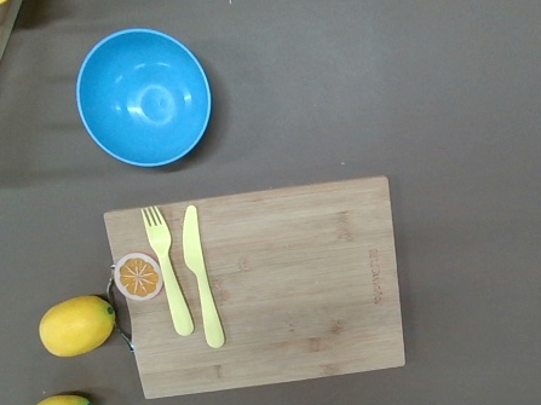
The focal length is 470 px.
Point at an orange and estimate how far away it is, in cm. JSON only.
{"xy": [138, 278], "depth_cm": 54.8}
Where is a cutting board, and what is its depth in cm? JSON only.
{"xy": [299, 259], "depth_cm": 55.4}
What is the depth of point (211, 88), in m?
0.525
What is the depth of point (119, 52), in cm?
48.1
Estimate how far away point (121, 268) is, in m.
0.545
